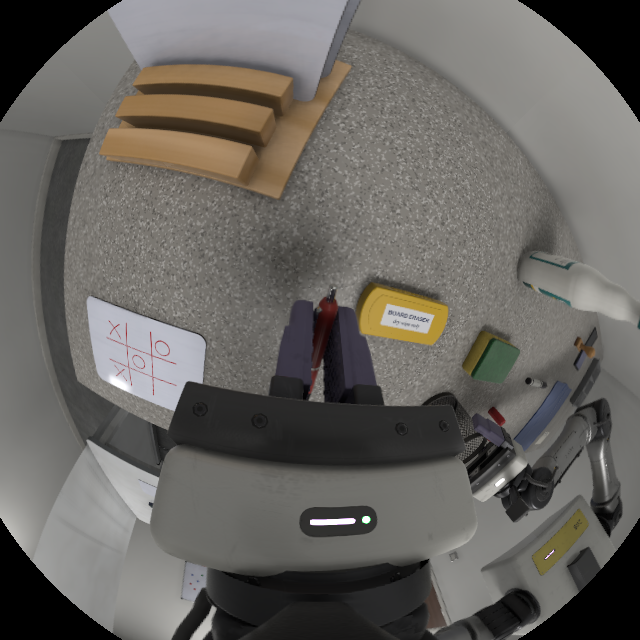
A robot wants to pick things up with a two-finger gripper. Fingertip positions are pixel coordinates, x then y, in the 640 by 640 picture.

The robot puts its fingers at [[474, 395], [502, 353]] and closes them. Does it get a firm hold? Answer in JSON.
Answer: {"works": false, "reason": "finger_hits_object"}

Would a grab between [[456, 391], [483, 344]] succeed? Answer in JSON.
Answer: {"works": false, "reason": "finger_hits_object"}

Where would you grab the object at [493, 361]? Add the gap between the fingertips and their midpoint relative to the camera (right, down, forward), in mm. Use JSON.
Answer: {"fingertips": [[463, 375], [491, 326]], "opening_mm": 83, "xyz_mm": [229, 47, 271]}

